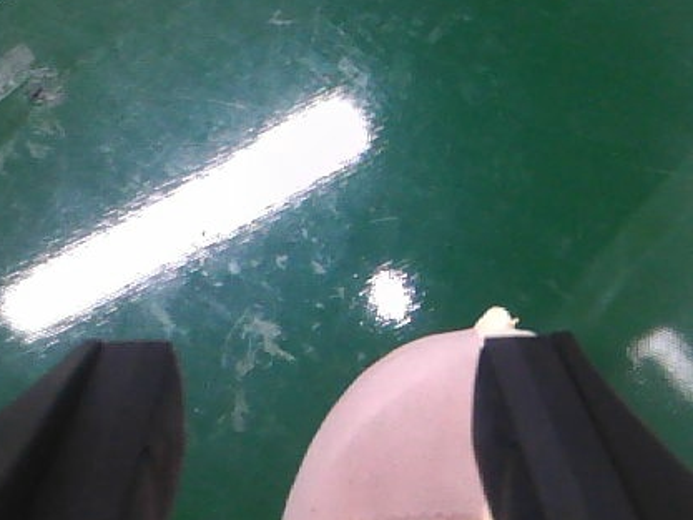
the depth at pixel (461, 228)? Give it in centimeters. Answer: 26.6 cm or so.
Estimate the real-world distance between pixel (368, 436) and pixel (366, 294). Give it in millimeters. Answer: Roughly 89 mm.
